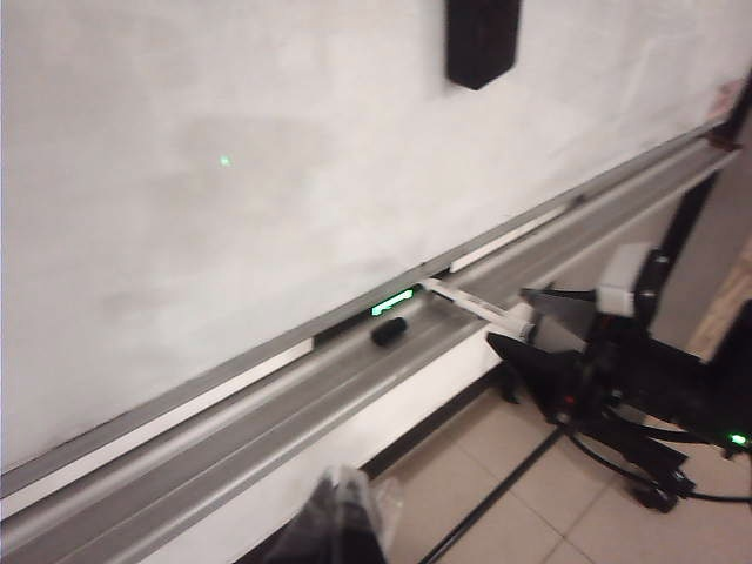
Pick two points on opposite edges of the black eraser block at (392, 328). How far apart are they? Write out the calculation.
Physical size ~ 3.6 cm
Edge pixels: (373, 341), (405, 321)
Apparent size = sqrt((405 - 373)**2 + (341 - 321)**2) = 38 px
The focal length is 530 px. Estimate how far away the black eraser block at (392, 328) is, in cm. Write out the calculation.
Distance from the camera = focal length * physical size / apparent size = 530 * 3.6 / 38 = 50.2 cm
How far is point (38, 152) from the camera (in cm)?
23.0
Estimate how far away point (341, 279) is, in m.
0.439
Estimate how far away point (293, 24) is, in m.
0.283
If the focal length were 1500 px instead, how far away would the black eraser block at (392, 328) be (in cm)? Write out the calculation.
Distance from the camera = focal length * physical size / apparent size = 1500 * 3.6 / 38 = 142.1 cm
